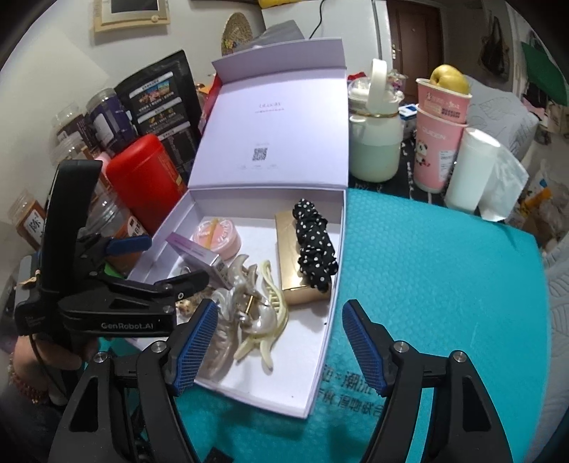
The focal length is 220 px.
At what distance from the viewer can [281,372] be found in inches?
6.88

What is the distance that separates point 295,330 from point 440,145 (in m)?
0.306

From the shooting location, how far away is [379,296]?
0.664ft

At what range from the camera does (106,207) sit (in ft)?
0.740

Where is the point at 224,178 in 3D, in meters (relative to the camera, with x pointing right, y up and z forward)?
(-0.073, 0.086, 0.276)

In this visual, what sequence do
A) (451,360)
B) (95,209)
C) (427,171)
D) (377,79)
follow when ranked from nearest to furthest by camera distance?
1. (451,360)
2. (377,79)
3. (95,209)
4. (427,171)

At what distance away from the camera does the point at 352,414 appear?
0.137 metres

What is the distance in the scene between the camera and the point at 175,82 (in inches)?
10.25

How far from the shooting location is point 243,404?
0.520ft

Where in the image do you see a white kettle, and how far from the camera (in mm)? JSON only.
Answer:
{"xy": [373, 142], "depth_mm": 263}

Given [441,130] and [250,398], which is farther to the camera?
[441,130]

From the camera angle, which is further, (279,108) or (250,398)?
(279,108)

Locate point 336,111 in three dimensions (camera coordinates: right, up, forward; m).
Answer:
(0.075, 0.173, 0.243)

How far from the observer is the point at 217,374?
18.0 centimetres

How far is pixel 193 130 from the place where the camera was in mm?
323

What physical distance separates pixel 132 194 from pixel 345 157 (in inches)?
11.45

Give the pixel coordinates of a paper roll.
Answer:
(469,171)

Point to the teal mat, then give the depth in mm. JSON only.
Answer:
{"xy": [444, 285], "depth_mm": 188}

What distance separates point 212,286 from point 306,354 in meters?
0.120

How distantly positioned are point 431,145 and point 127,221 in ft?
1.468
